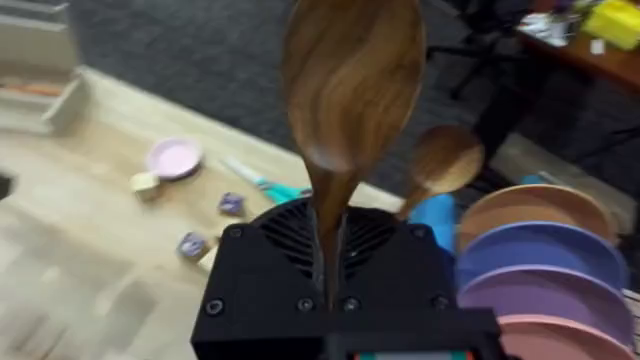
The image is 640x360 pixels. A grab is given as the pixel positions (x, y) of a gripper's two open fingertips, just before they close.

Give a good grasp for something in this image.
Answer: [[129, 194], [167, 187]]

